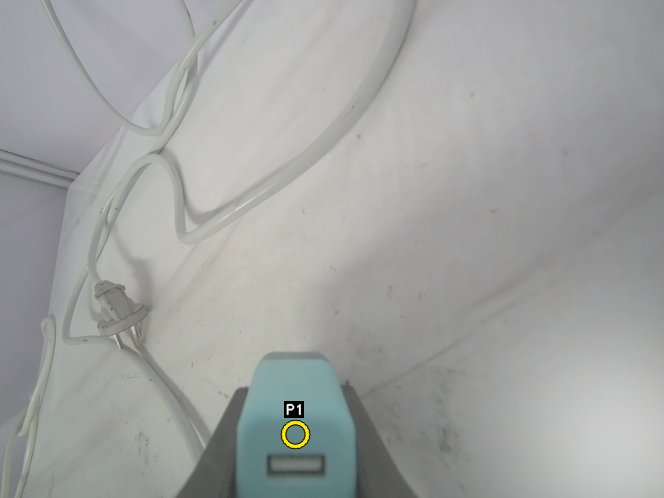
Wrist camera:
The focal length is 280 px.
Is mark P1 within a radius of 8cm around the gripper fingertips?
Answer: yes
